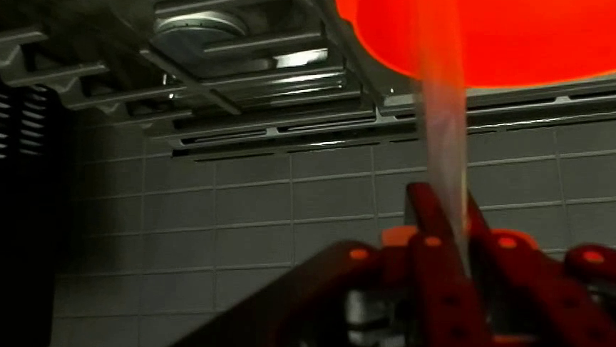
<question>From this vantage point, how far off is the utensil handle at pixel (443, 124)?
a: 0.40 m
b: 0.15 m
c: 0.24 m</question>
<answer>b</answer>
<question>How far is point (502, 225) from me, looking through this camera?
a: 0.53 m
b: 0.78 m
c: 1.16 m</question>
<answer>a</answer>
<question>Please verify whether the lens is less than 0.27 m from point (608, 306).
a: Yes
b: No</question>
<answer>a</answer>
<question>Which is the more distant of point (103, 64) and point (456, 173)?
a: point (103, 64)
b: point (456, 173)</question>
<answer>a</answer>
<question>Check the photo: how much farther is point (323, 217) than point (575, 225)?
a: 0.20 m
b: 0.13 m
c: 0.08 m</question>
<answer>c</answer>
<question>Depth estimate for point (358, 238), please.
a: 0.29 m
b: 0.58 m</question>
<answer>b</answer>
